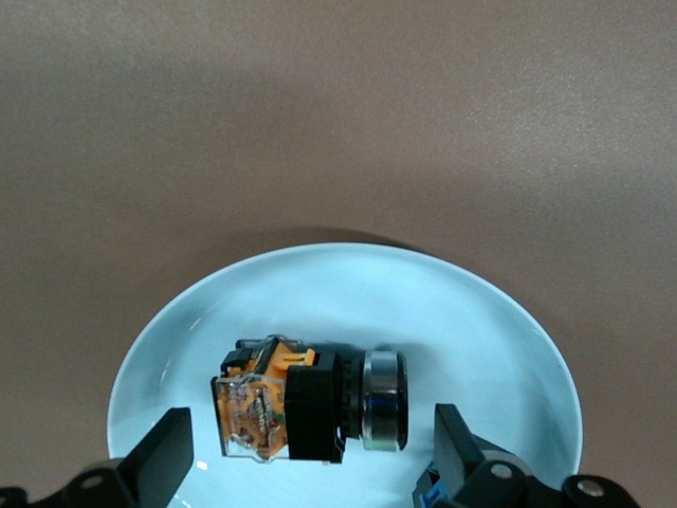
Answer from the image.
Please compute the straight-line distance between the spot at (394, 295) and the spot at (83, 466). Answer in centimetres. Straight line: 17cm.
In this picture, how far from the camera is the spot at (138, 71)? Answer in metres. I'd estimate 0.14m.
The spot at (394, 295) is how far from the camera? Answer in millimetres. I'd say 158mm.
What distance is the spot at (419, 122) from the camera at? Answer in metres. 0.14m from the camera.
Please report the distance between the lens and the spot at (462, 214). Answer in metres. It's about 0.15m away.
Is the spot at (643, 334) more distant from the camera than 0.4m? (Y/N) N
